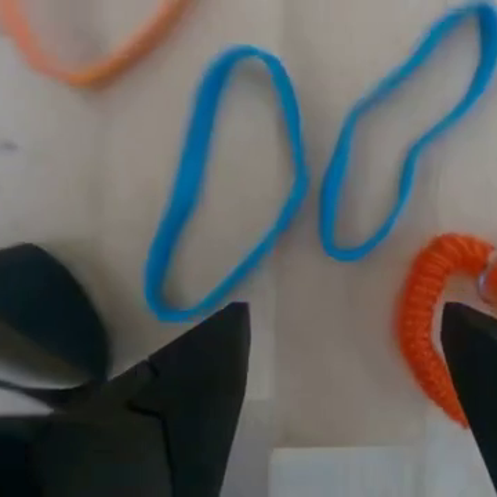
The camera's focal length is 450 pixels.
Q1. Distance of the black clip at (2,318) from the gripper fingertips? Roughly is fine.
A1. 83 millimeters

